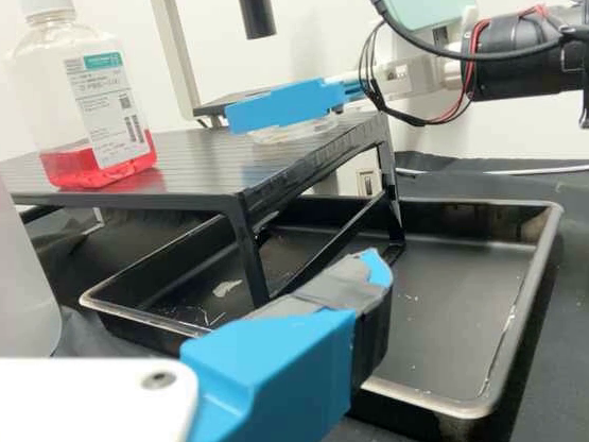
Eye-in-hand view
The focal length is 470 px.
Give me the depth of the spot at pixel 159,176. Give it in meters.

0.390m.

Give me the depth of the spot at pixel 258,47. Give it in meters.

0.930m.

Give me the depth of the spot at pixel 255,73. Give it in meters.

0.956m.

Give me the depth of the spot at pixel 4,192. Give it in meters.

0.420m.

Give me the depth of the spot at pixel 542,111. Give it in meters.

0.724m.

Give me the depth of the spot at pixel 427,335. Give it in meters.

0.377m.

